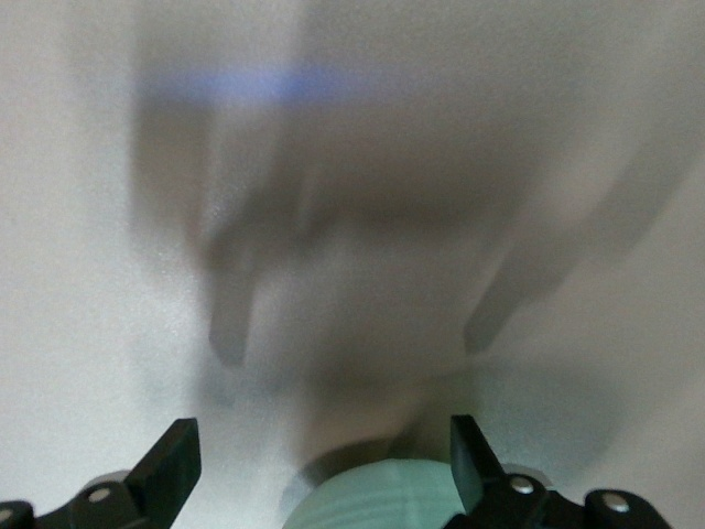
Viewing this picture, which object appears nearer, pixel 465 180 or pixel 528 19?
pixel 528 19

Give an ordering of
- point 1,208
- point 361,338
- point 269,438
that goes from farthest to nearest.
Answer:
point 269,438 > point 361,338 > point 1,208

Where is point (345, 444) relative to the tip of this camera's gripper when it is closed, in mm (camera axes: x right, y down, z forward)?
(6, 24, 36)

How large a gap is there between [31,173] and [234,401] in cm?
11.0

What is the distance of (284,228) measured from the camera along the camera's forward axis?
13.2 centimetres

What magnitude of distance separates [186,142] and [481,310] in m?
0.112

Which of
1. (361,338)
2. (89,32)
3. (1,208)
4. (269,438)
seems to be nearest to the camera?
(89,32)

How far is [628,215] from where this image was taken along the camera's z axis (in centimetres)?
13.6

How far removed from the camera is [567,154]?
0.123m

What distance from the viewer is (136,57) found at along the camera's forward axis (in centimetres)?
10.4

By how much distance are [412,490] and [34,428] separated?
164mm

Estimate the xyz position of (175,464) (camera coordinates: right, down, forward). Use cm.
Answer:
(-5.5, 6.0, 12.8)

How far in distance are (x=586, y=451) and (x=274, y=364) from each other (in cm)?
16.5

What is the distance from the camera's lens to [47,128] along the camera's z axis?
112 millimetres

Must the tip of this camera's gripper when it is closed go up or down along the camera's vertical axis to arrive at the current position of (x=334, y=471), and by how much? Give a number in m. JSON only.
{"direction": "down", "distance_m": 0.042}

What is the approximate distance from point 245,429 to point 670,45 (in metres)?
0.200

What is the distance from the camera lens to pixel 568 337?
167 mm

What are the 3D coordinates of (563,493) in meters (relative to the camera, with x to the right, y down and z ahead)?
(0.116, 0.127, 0.236)

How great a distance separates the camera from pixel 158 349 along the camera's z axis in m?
0.159

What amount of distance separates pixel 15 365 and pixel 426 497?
16.8 cm

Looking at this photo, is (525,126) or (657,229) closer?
(525,126)

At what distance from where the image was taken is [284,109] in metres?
0.112

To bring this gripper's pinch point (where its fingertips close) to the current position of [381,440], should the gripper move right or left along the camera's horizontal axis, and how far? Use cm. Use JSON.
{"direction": "right", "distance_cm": 2.3}

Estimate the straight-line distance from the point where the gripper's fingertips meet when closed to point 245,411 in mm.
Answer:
41

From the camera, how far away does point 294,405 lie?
0.596 feet

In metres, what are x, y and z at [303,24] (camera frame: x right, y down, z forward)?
(-0.012, -0.058, 0.101)
